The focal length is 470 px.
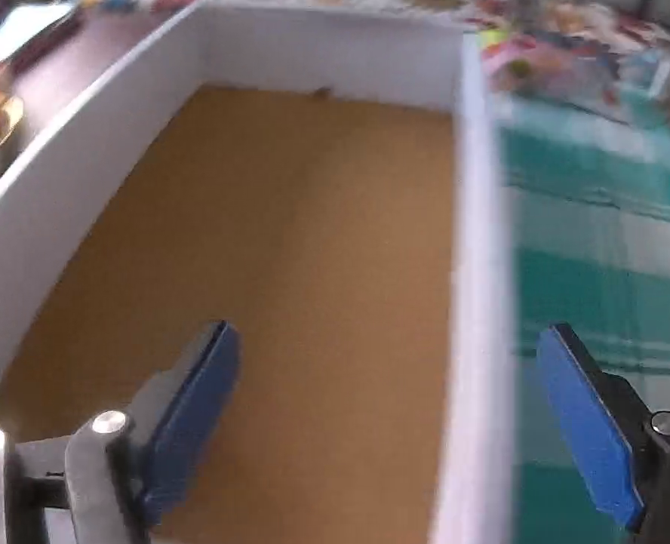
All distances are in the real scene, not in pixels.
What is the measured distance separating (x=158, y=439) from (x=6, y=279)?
26.1cm

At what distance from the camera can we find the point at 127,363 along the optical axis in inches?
10.91

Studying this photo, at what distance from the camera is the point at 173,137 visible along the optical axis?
414 mm

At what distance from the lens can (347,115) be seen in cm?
44.4

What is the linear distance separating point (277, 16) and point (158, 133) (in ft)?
0.538

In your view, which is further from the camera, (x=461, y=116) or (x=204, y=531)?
(x=461, y=116)

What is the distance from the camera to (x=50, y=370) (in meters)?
0.267

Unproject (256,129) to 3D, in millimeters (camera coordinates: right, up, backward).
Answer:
(-76, 134, -426)

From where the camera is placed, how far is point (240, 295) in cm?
31.4

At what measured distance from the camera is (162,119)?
1.357ft

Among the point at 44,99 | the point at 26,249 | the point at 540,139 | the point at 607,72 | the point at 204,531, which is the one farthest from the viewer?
the point at 44,99

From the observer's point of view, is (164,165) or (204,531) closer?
(204,531)

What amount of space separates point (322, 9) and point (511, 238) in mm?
280

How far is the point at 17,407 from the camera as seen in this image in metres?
0.247

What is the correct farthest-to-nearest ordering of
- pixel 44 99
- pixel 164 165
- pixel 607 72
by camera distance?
1. pixel 44 99
2. pixel 607 72
3. pixel 164 165

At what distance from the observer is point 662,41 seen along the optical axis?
864 millimetres

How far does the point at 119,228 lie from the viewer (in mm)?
345

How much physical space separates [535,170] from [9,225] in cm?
44.0

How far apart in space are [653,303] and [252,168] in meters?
0.355

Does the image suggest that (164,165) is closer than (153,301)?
No

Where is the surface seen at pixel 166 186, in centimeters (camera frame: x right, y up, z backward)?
(-14.5, 6.8, -37.6)

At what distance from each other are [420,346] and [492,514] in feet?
0.506

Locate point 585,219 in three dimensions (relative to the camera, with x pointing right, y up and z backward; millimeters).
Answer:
(221, 41, -368)
